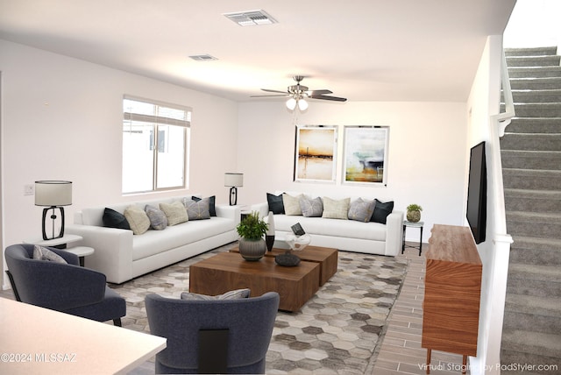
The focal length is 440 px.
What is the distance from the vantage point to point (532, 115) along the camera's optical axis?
5.01 meters

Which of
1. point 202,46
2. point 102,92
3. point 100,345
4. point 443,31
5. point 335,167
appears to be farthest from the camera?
point 335,167

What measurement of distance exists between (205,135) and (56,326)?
24.1 feet

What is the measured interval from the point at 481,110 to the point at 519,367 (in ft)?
7.50

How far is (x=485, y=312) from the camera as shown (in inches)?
113

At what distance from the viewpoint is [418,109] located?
8.43m

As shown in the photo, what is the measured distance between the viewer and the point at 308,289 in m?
4.53

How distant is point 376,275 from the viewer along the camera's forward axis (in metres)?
5.74

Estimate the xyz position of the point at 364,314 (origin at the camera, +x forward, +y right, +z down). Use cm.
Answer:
(429, 81, 123)

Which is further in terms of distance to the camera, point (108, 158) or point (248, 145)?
point (248, 145)

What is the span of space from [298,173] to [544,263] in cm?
613

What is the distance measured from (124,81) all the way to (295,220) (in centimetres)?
346

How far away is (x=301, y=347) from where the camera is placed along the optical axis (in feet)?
11.4

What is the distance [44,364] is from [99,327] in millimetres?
254

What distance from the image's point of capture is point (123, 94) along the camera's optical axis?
21.2 feet

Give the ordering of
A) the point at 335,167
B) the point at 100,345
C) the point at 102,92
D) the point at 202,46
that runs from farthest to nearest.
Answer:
1. the point at 335,167
2. the point at 102,92
3. the point at 202,46
4. the point at 100,345

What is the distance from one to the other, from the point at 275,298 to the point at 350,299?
2700mm

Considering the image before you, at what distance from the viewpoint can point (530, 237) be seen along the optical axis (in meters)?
3.84

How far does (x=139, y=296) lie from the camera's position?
179 inches

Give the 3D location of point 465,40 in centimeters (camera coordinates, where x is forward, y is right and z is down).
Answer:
(418, 174, -139)

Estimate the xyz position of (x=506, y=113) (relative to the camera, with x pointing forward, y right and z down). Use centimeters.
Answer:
(321, 164, -54)

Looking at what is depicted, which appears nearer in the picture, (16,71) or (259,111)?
(16,71)

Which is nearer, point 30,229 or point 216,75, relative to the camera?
point 30,229
